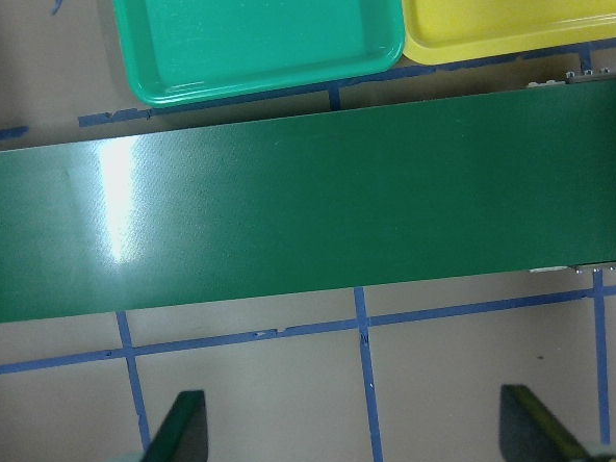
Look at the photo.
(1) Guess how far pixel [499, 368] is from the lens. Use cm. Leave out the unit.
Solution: 49.3
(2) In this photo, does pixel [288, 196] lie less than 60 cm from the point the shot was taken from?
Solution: Yes
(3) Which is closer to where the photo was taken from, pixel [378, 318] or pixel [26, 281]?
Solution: pixel [26, 281]
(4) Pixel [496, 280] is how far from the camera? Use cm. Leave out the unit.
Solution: 47.7
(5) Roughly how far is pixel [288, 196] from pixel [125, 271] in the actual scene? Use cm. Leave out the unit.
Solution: 15.6
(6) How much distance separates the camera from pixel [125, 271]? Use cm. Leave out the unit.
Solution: 41.9
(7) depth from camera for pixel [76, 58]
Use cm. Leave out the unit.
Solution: 46.4
